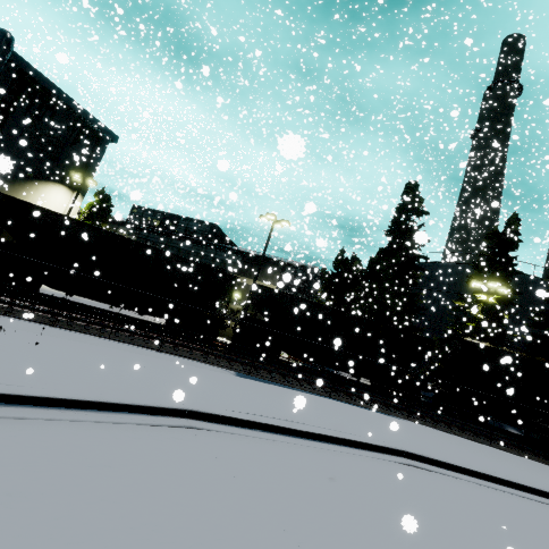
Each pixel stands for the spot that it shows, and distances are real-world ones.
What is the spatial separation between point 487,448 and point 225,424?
41.9ft

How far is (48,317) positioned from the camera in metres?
15.3

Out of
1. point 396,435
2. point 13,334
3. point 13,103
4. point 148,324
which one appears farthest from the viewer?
point 13,103

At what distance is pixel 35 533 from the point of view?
3.87 meters

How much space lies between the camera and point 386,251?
33908 mm

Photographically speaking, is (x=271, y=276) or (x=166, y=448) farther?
(x=271, y=276)

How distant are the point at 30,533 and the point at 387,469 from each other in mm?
7962

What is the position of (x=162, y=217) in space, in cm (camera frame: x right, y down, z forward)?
(-1210, -644, 4043)

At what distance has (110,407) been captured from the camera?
747 cm

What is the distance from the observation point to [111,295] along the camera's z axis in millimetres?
19620

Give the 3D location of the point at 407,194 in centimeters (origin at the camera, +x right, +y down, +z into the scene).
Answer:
(1326, -796, 3454)

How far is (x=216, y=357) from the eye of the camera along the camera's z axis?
17.6 meters

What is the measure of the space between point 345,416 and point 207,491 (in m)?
8.34

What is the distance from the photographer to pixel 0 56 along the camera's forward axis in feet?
84.3

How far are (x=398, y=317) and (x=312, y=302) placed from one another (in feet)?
42.9

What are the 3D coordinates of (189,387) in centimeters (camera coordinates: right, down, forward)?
(-228, 308, 1048)

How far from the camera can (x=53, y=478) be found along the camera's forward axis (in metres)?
4.87

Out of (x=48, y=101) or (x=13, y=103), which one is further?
(x=48, y=101)

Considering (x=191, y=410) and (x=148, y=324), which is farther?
(x=148, y=324)

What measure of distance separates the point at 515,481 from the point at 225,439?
29.9 ft

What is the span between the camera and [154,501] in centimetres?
499

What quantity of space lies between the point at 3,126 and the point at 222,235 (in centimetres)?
2037

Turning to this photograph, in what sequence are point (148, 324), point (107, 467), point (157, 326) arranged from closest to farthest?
1. point (107, 467)
2. point (148, 324)
3. point (157, 326)
